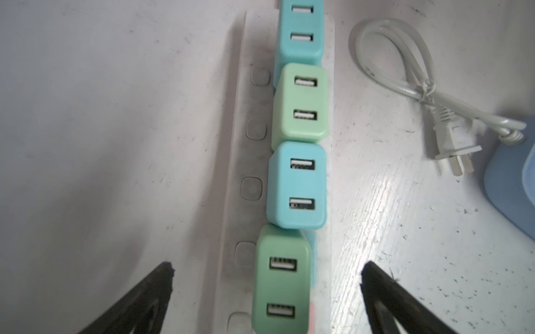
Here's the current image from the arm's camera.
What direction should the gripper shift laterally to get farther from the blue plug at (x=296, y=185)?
left
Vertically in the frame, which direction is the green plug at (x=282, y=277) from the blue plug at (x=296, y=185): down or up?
down
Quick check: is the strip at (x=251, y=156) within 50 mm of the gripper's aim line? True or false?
true
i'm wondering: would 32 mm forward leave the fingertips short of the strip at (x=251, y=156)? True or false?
true
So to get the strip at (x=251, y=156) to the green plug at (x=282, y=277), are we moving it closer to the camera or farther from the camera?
closer
